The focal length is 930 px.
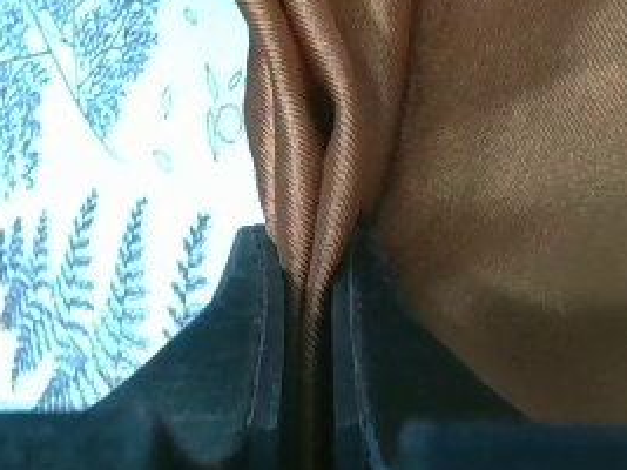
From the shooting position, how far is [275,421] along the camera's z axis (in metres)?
0.077

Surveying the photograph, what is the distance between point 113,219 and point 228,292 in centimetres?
9.6

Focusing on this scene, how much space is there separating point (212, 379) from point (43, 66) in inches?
5.99

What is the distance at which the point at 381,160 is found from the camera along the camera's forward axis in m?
0.137

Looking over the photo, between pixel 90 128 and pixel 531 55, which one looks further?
pixel 90 128

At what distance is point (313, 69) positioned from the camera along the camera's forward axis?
132mm

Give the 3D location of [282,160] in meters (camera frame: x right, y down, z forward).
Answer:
(-0.004, -0.011, 0.130)

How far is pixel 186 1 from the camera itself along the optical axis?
18.3cm

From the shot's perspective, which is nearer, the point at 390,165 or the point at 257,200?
the point at 390,165

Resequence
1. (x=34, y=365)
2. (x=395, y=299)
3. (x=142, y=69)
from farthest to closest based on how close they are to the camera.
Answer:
(x=34, y=365) > (x=142, y=69) > (x=395, y=299)

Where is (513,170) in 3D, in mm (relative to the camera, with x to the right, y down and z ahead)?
(29, -9, 132)

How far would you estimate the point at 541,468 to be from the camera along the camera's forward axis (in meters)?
0.034

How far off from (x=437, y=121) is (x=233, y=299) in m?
0.046

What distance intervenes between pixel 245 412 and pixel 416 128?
72 mm

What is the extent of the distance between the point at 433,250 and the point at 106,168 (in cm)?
9.2

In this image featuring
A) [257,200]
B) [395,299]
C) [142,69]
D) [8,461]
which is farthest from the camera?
[142,69]

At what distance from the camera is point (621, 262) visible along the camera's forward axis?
0.405ft

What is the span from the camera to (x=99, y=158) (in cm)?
20.6

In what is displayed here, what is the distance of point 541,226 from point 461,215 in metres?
0.013

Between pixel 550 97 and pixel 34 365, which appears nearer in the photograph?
pixel 550 97

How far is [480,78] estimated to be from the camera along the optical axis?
134 millimetres

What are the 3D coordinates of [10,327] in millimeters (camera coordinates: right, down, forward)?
(-76, 23, 236)

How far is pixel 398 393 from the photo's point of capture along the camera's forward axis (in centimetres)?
8.4
